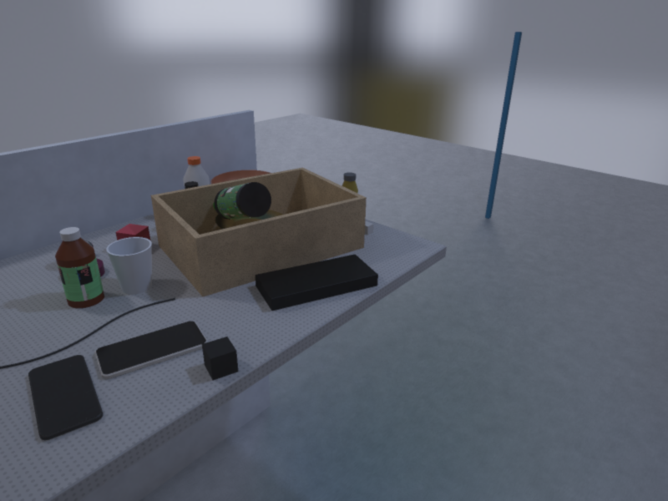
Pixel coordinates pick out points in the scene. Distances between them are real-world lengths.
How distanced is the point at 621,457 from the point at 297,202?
4.810 ft

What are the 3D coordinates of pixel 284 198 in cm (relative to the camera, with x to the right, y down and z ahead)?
(-12.5, -13.1, 124.0)

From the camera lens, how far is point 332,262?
991 mm

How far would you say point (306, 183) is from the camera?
1230mm

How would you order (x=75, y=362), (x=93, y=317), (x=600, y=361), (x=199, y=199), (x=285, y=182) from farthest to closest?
(x=600, y=361)
(x=285, y=182)
(x=199, y=199)
(x=93, y=317)
(x=75, y=362)

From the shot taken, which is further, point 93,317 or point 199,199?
point 199,199

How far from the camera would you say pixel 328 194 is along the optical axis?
3.807 feet

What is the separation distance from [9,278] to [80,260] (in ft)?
0.80

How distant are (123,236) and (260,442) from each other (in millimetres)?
1029

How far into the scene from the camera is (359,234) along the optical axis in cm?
109.0

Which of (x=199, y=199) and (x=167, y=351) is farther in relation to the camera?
(x=199, y=199)

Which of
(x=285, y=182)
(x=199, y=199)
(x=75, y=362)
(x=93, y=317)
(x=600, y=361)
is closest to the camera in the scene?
(x=75, y=362)

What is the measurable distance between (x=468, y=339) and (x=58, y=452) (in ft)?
6.54

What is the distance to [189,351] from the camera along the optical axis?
0.77 meters

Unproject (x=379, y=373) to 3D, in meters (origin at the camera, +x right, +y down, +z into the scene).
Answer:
(0.194, 0.525, 2.108)

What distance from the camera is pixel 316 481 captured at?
162.7 centimetres

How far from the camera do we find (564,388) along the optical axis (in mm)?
2041

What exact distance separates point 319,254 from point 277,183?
264 mm

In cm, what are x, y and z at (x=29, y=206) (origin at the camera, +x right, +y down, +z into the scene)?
(-64.8, -9.3, 105.2)

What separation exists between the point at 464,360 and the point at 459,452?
0.52 meters

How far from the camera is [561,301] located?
2645 mm

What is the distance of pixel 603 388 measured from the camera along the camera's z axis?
2.04 meters
